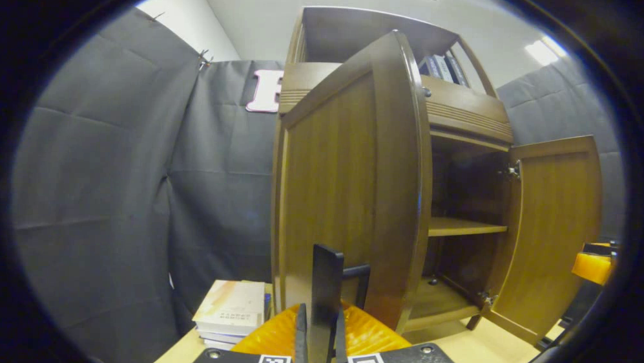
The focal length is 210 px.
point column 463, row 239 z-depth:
577 mm.
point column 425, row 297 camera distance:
516 mm.
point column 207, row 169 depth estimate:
872 mm.
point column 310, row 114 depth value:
281 mm.
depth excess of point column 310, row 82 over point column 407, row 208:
277 mm.
